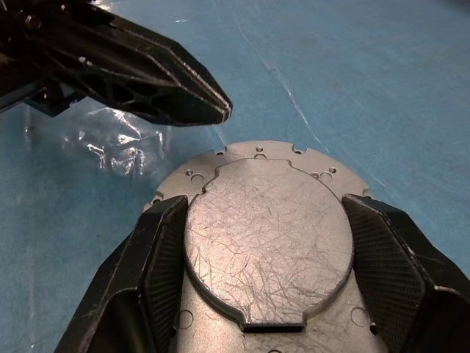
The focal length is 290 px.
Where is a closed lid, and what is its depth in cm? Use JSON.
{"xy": [267, 234], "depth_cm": 9.0}
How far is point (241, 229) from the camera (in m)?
0.09
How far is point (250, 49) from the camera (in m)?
0.23
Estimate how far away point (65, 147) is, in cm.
16.9
